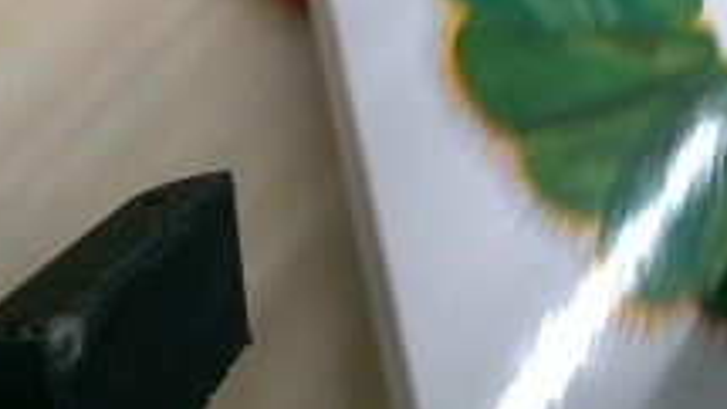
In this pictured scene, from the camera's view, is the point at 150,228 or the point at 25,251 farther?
the point at 25,251

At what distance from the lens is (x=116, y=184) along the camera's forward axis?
0.391 ft

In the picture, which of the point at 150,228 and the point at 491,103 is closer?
the point at 150,228

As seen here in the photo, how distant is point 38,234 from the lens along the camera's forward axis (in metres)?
0.116

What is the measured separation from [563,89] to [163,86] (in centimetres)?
6.3

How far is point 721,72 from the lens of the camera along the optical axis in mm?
110

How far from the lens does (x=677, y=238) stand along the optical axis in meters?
0.101

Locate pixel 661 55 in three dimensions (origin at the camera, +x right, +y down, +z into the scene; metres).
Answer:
(0.047, -0.024, 0.109)

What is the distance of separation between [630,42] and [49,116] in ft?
0.295

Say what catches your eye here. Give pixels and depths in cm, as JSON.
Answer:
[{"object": "white book", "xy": [596, 89], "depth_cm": 10.7}]

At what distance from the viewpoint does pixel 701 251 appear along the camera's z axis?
0.101m

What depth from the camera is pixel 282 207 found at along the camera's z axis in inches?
4.77

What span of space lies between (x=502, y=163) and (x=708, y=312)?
37 mm

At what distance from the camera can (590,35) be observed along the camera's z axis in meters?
0.109

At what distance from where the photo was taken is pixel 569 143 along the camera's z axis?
0.104m

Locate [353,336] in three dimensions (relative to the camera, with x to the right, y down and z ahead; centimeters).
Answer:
(-0.1, 2.0, 11.7)

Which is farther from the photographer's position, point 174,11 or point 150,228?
point 174,11

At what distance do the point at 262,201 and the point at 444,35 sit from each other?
0.039 meters
